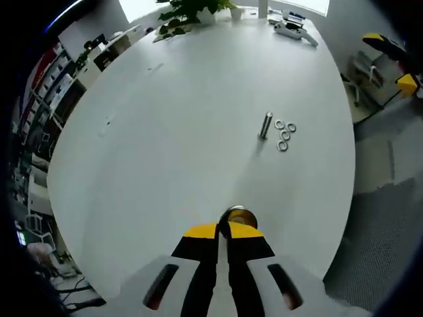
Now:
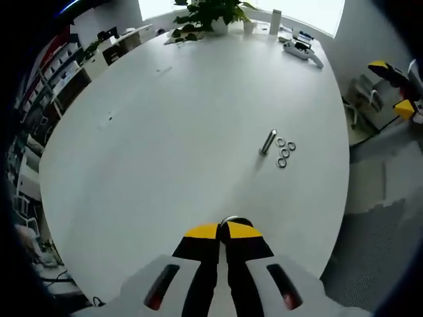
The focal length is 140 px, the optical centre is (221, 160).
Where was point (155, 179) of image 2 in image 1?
[157, 176]
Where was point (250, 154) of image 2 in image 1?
[250, 139]
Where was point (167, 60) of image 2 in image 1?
[158, 57]
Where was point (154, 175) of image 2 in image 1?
[156, 172]
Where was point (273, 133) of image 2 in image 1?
[269, 115]
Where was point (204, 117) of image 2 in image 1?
[199, 109]
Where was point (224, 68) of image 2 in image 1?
[215, 57]
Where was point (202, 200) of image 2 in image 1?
[205, 191]
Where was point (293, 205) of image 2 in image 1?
[297, 189]
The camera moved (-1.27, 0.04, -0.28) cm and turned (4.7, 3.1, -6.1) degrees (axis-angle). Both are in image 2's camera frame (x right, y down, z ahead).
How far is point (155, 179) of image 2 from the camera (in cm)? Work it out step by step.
Same point in image 1: (157, 176)
Lens distortion: too large to triangulate
Estimated depth ~ 21.6 cm
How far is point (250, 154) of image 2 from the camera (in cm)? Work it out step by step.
Same point in image 1: (250, 139)
Lens distortion: small
Without the rotation = (250, 139) rotated by (-4.7, -3.1, 6.1) degrees = (243, 153)
Parallax in x = 243 - 250 = -7 px, too small to triangulate
Estimated depth ~ 23.4 cm
